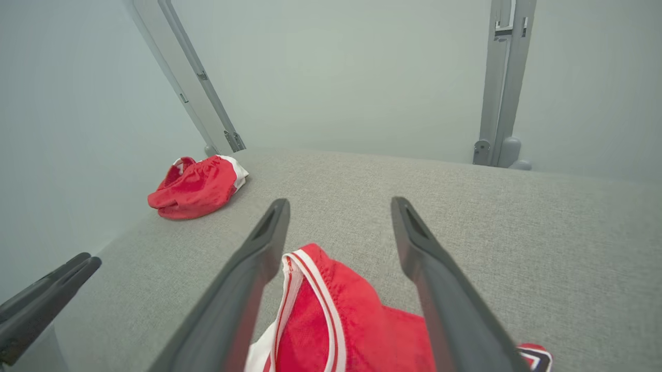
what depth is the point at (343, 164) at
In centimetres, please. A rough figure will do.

48 cm

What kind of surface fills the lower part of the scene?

A grey, speckled tabletop

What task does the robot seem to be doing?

Handling or folding clothes

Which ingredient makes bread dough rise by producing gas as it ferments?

Yeast

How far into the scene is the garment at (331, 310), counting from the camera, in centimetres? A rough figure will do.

21 cm

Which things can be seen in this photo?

Red and white fabric items, gripper fingers, pale panels, metal posts

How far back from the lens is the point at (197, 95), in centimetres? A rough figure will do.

102 cm

